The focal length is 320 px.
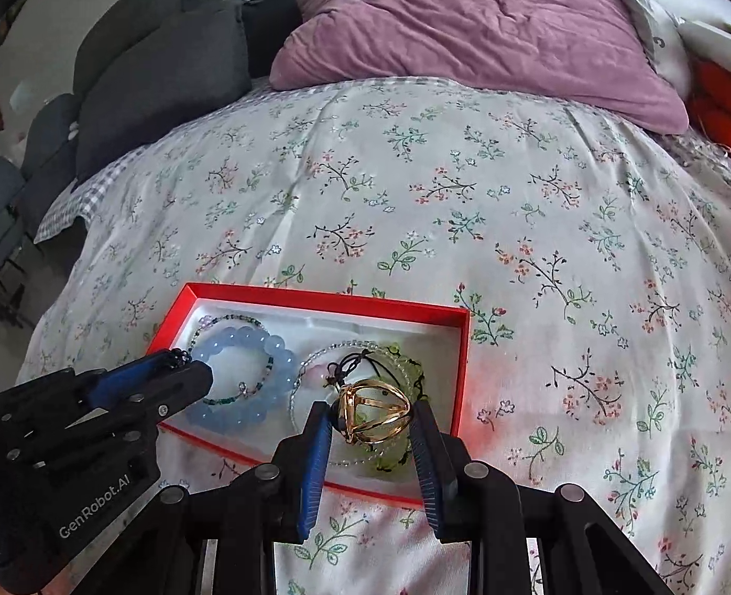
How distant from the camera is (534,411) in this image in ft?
0.525

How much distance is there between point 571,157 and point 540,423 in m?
0.277

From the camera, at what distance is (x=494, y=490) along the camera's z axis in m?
0.061

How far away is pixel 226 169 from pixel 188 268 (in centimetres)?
15.8

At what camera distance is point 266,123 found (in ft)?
1.271

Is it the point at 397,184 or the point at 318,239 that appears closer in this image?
the point at 318,239

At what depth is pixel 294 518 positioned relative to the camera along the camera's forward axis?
0.194 ft

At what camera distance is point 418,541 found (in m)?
0.130

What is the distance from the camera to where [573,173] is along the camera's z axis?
264 millimetres

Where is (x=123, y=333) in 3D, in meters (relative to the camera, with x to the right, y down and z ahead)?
(-0.234, 0.028, 0.247)

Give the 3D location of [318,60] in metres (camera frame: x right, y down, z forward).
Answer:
(-0.086, -0.434, 0.468)

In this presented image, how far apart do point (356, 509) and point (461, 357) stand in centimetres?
9.8

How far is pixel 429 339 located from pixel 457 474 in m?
0.092

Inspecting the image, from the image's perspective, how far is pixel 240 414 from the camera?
14.8 centimetres

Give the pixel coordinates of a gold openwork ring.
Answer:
(374, 408)

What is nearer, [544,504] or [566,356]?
[544,504]

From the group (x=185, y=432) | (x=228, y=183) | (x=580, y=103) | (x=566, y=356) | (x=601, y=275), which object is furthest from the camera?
(x=580, y=103)

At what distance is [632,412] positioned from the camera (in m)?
0.141
